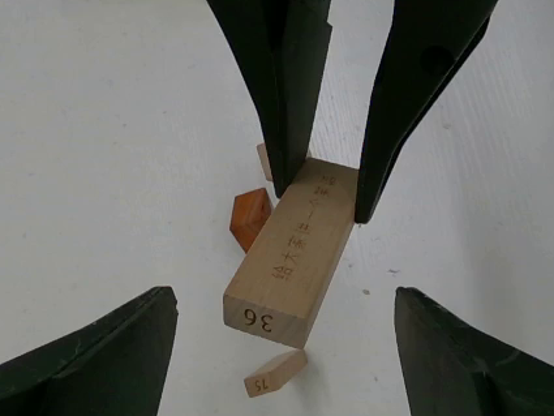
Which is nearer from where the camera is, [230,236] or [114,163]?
[230,236]

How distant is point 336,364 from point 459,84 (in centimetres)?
24.2

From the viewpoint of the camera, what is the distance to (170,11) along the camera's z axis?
0.476m

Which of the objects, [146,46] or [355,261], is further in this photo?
[146,46]

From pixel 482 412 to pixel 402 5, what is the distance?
8.1cm

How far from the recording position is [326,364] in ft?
1.357

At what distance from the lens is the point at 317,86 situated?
183 millimetres

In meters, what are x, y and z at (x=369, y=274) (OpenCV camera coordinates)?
(0.075, 0.054, 0.406)

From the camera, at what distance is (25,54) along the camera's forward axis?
529 millimetres

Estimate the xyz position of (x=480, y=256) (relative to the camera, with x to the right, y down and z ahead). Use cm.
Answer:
(15.5, 3.7, 37.8)

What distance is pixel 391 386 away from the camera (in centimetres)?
39.5

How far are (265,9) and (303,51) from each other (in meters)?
0.034

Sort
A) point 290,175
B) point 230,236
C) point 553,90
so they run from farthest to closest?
point 230,236, point 553,90, point 290,175

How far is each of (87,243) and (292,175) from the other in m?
0.369

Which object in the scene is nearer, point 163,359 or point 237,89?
point 163,359

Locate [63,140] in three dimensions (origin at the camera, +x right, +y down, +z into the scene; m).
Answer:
(-0.207, -0.065, 0.510)

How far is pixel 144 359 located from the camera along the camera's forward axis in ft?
0.399

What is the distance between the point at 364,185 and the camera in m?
0.164

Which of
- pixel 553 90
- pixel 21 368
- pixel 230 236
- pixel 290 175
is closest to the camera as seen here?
pixel 21 368

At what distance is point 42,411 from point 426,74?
106 mm

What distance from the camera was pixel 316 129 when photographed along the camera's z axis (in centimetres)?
42.6

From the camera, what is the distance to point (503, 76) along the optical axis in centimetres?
38.0

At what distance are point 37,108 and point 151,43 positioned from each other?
0.459 feet
